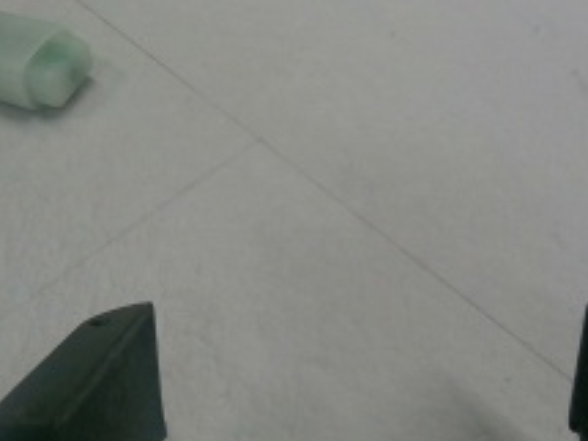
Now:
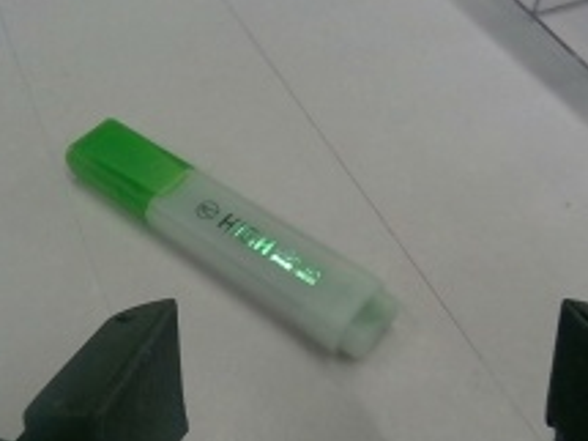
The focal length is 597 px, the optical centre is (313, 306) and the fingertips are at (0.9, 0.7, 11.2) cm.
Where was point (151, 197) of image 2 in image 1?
out of view
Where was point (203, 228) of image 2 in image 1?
out of view
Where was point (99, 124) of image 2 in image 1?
out of view
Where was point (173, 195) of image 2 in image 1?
out of view
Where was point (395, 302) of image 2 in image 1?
[87, 48]
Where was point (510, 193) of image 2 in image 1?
out of view
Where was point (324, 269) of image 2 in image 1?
out of view
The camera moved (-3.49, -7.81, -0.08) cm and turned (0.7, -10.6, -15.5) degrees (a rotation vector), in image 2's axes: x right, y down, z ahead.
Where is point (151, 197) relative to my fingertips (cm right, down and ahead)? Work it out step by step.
Match in image 1: out of view, so can't triangulate
Depth ≈ 18.5 cm
Right of the camera = (x - centre x) * depth / focal length = (151 - 313) * 18.5 / 597 = -5.0 cm
Down from the camera = (y - centre y) * depth / focal length = (197 - 306) * 18.5 / 597 = -3.4 cm
Offset = (right, down, depth) - fingertips = (-5.0, -3.4, 18.5) - (0.9, 0.7, 11.2) = (-5.9, -4.1, 7.3) cm
Between the fingers? no
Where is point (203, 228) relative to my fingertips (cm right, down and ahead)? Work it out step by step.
Match in image 1: out of view, so can't triangulate
Depth ≈ 17.9 cm
Right of the camera = (x - centre x) * depth / focal length = (203 - 313) * 17.9 / 597 = -3.3 cm
Down from the camera = (y - centre y) * depth / focal length = (228 - 306) * 17.9 / 597 = -2.3 cm
Offset = (right, down, depth) - fingertips = (-3.3, -2.3, 17.9) - (0.9, 0.7, 11.2) = (-4.2, -3.0, 6.7) cm
Between the fingers? no
